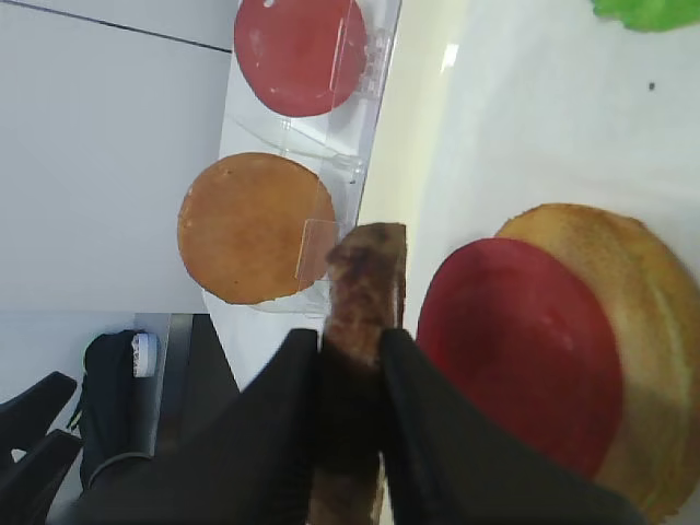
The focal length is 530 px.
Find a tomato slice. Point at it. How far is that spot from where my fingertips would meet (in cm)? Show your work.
Where the fingertips would meet: pixel (351, 355), depth ≈ 12.2 cm
Tomato slice: pixel (516, 330), depth ≈ 16.3 cm
Ahead = object depth - fingertip depth = 16.3 - 12.2 = 4.1 cm
Right of the fingertips ≈ 5.0 cm
Down from the fingertips ≈ 0.1 cm
Total distance = sqrt(ahead^2 + right^2 + down^2) = sqrt(4.1^2 + 5.0^2 + 0.1^2) = 6.5 cm
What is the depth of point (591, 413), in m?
0.141
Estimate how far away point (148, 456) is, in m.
0.475
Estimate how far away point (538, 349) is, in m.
0.155
